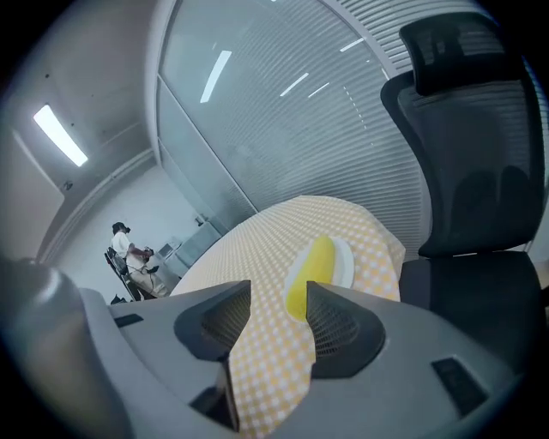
the point at (245, 163) distance to camera (millimetres) = 802
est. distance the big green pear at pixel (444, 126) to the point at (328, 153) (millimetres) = big green pear not found
which nearer the point at (374, 164) vs the point at (381, 260) = point at (381, 260)
